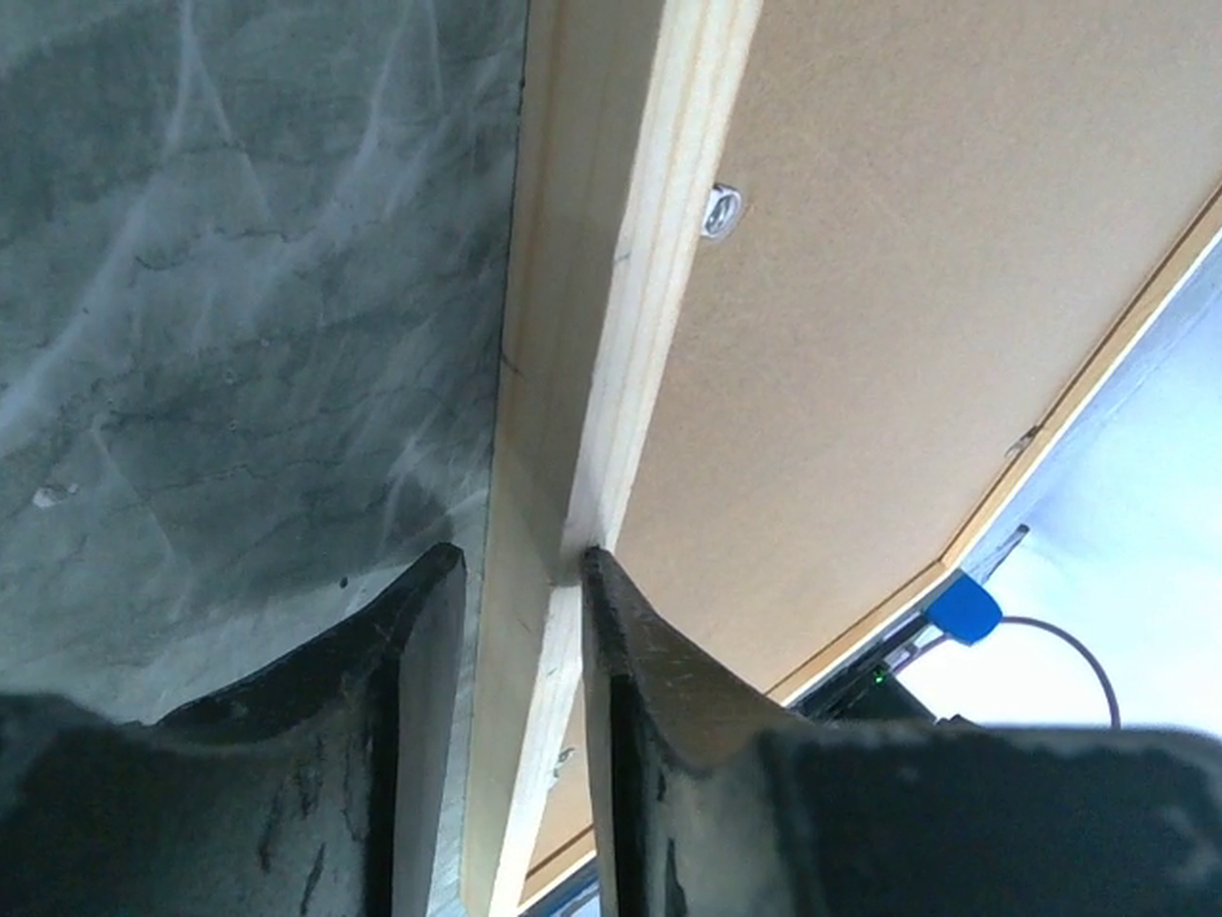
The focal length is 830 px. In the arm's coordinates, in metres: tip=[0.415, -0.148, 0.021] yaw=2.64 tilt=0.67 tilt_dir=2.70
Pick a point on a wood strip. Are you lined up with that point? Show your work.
Wood strip: pixel (625, 96)
Where the gripper would land if it went straight down: (519, 560)
Gap right in the picture ≈ 0.009 m
Gap up in the picture ≈ 0.085 m
Picture right, in the arm's axes = (cos(yaw), sin(yaw)) = (cos(2.64), sin(2.64)) = (-0.877, 0.481)
Picture up, in the arm's axes = (-sin(yaw), cos(yaw)) = (-0.481, -0.877)
Move = gap right × picture right + gap up × picture up = 0.009 × (-0.877, 0.481) + 0.085 × (-0.481, -0.877) = (-0.049, -0.070) m
New position = tip + move = (0.415, -0.148) + (-0.049, -0.070) = (0.366, -0.218) m
Distance to move = √((-0.049)² + (-0.070)²) = 0.085 m
Lined up (within 0.02 m)? 0.085 ≥ 0.02, so no
